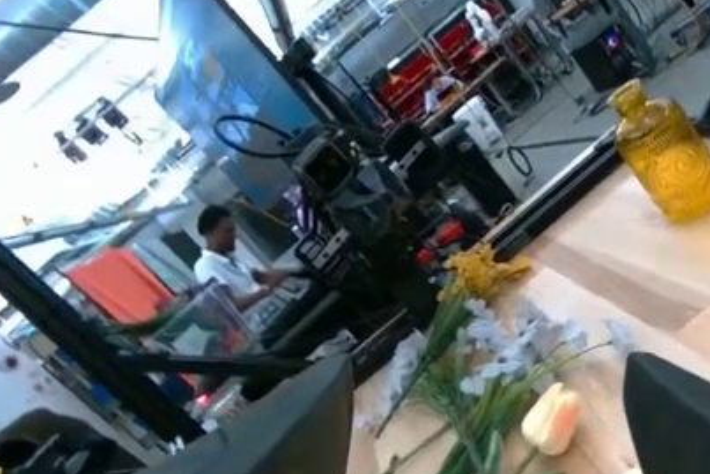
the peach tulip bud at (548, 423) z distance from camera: 37.5 cm.
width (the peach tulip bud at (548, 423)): 4.4 cm.
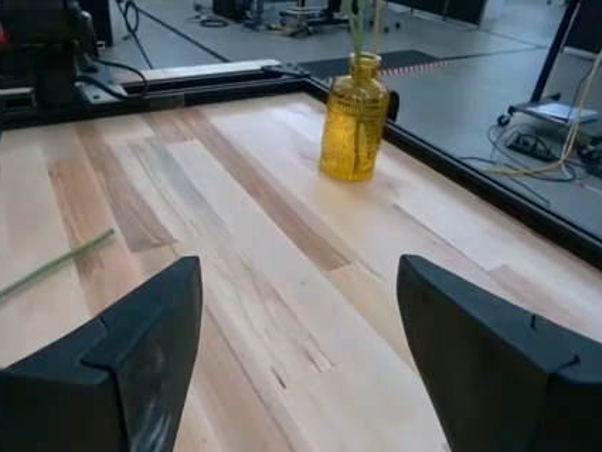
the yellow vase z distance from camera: 46.7 cm.
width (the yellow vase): 6.0 cm.
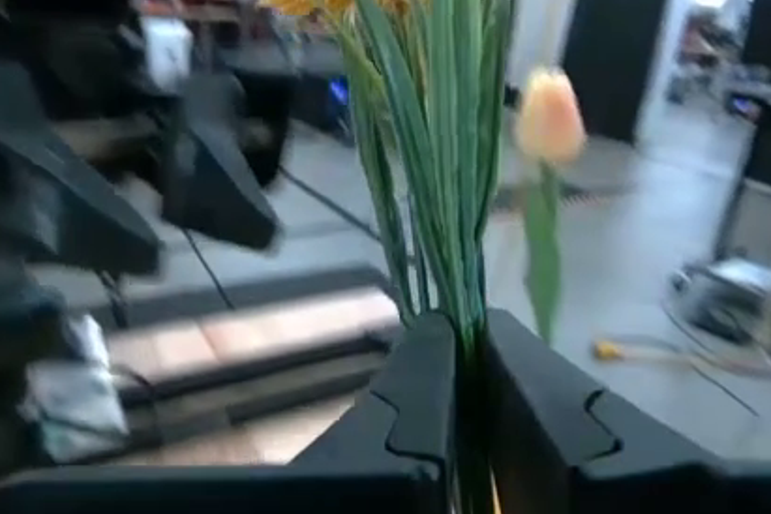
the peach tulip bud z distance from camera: 29.7 cm.
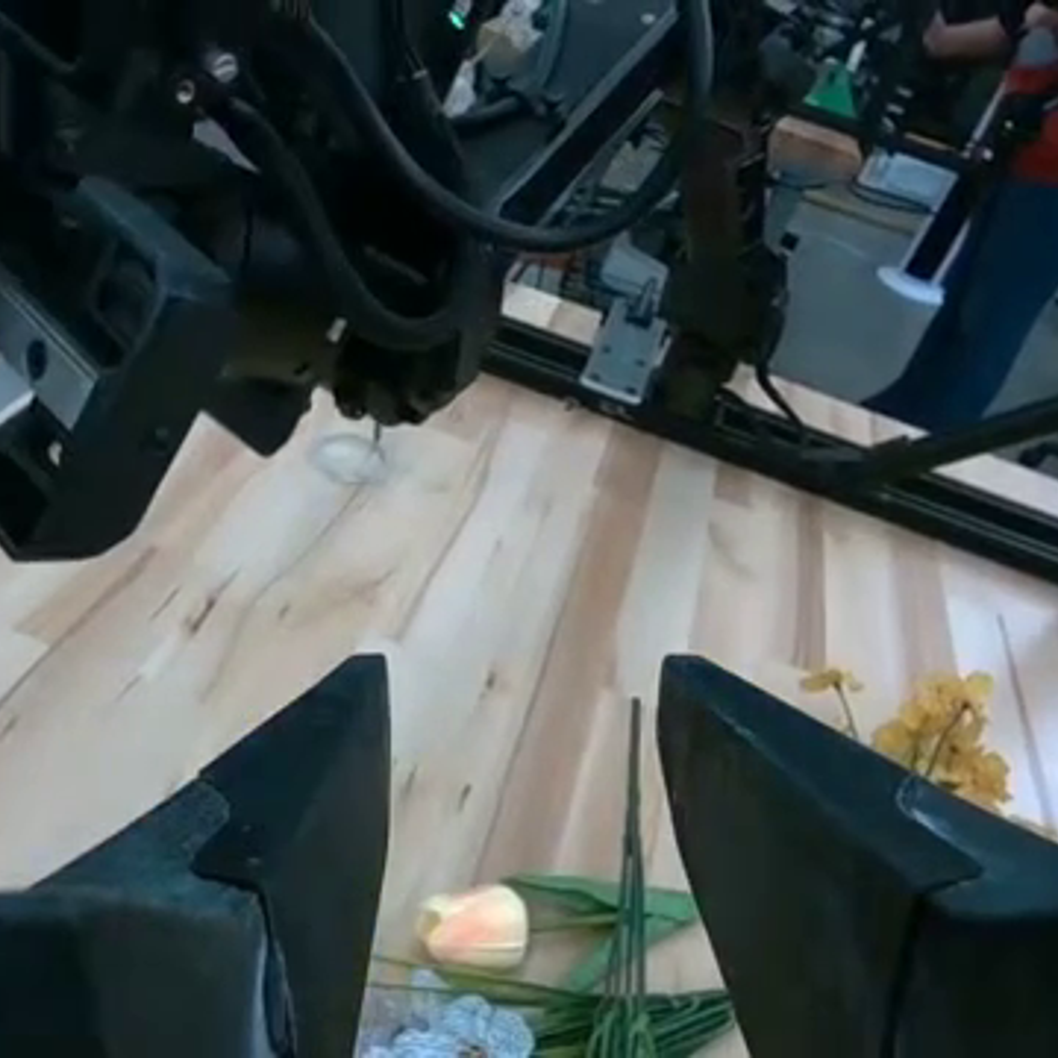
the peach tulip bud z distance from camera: 37.7 cm.
